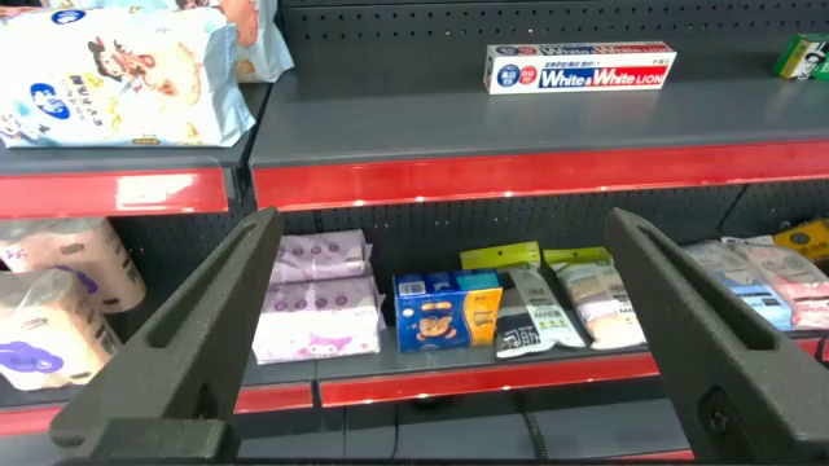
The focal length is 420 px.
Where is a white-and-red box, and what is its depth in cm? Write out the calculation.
Pixel: (582, 67)
Opposite edges: (484, 69), (672, 65)
Size in pixels = sqrt((672 - 484)^2 + (69 - 65)^2) = 188 px
Actual size ≈ 22.3 cm
Depth = focal length * actual size / size in pixels = 420 * 22.3 / 188 = 49.8 cm
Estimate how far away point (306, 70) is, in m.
0.559
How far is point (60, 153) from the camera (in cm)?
40.5
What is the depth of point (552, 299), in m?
0.779
